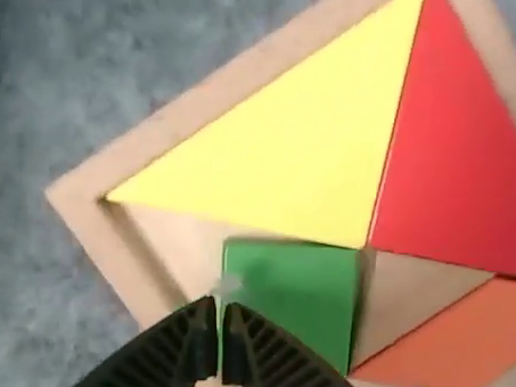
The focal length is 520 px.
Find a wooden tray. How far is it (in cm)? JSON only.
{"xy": [158, 257], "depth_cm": 14.5}
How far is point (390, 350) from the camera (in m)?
0.14
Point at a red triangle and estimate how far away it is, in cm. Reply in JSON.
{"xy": [467, 200], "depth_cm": 13.9}
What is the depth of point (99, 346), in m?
0.15
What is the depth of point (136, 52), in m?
0.14
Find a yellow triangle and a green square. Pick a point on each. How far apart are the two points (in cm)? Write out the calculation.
Yellow triangle: pixel (289, 165), depth: about 13.6 cm
Green square: pixel (300, 285), depth: about 14.0 cm
Offset across the image: about 3.2 cm
Depth offset = 14.0 - 13.6 = 0.4 cm
Distance = sqrt(offset across the image^2 + depth offset^2) = sqrt(3.2^2 + 0.4^2) = 3.2 cm
